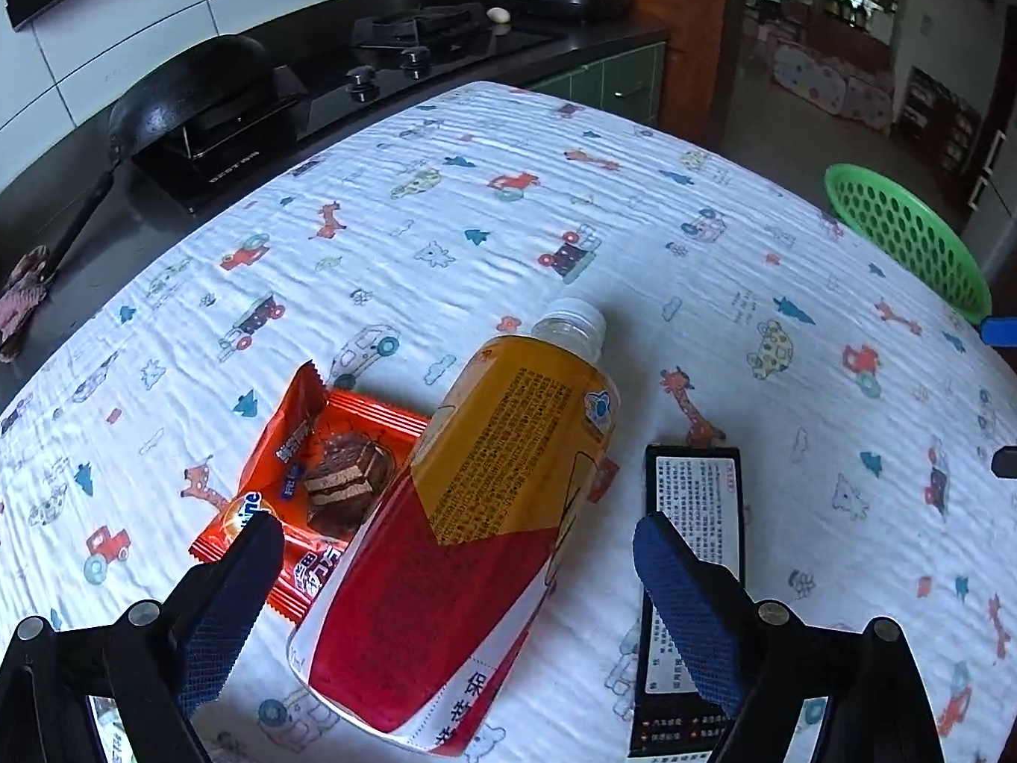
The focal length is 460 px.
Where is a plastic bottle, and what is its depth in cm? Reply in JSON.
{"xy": [412, 637], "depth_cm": 11.0}
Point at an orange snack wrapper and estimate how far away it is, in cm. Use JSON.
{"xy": [325, 444], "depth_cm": 20.4}
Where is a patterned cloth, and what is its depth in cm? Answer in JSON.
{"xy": [764, 330], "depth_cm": 23.2}
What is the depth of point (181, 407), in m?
0.248
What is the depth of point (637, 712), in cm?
12.5
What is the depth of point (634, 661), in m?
0.151
